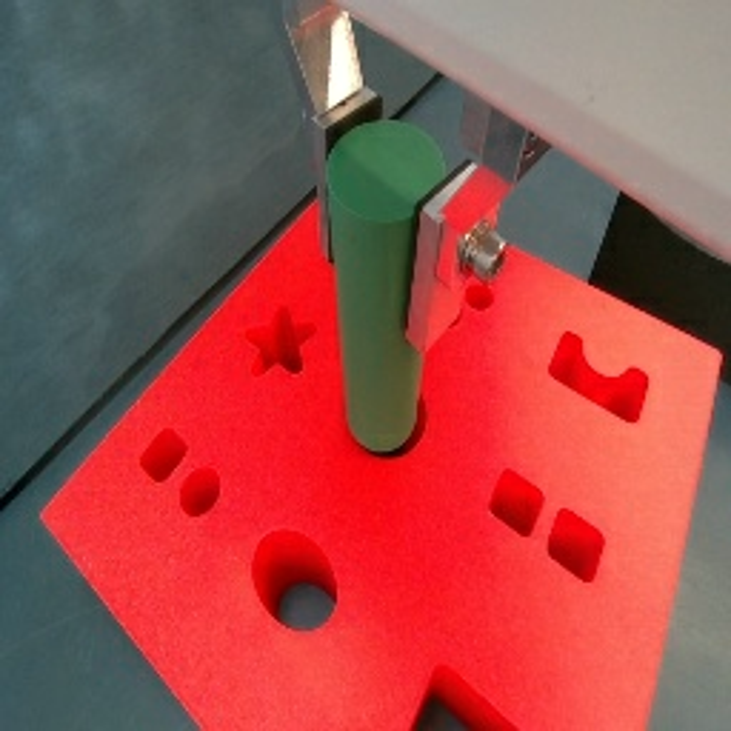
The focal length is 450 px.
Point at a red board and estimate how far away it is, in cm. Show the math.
Position in the image: (201, 543)
Opposite edges: (107, 437), (680, 556)
Apparent span = √((680 - 107)² + (556 - 437)²) = 585 px
Actual span ≈ 24.9 cm
Depth = focal length · actual span / apparent span = 450 · 24.9 / 585 = 19.2 cm
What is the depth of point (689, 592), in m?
0.21
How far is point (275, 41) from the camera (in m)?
0.35
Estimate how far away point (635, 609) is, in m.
0.16
